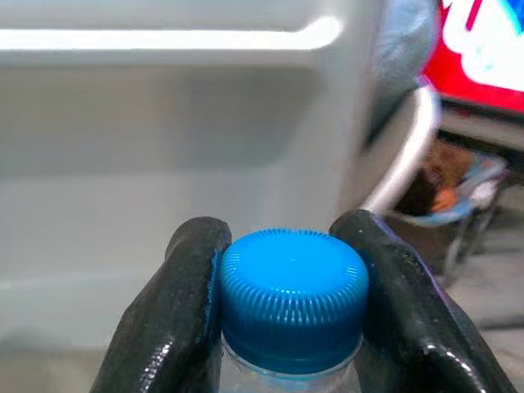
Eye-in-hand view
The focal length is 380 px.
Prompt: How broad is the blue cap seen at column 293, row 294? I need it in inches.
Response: Just about 1.1 in.

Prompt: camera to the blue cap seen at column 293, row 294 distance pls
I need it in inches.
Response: The blue cap seen at column 293, row 294 sits about 2.6 in away.

